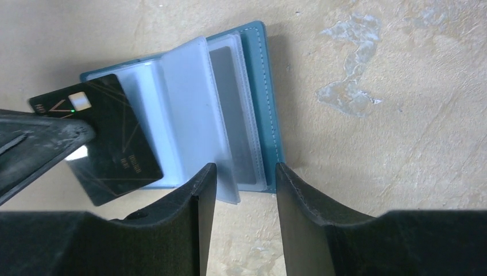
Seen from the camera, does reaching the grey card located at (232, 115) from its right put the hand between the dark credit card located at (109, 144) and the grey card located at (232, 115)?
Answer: no
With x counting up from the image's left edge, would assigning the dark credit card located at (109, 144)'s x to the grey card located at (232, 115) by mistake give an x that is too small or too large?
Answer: too small
